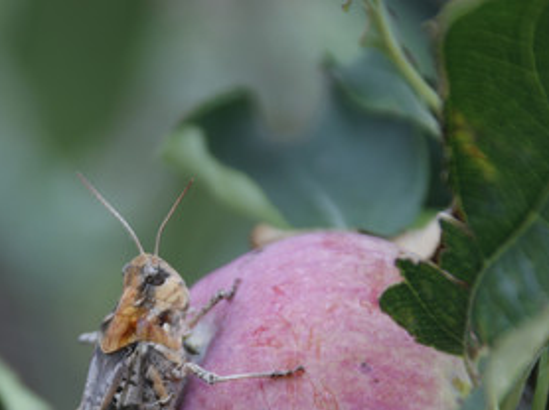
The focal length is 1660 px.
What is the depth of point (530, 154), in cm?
15.7
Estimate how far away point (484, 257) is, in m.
0.162
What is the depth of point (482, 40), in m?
0.152
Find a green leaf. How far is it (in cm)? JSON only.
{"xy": [313, 160], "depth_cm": 24.5}
